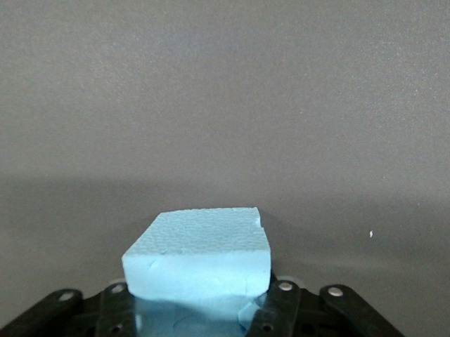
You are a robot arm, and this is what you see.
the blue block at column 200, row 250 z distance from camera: 10.6 cm
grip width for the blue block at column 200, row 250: 5.6 cm
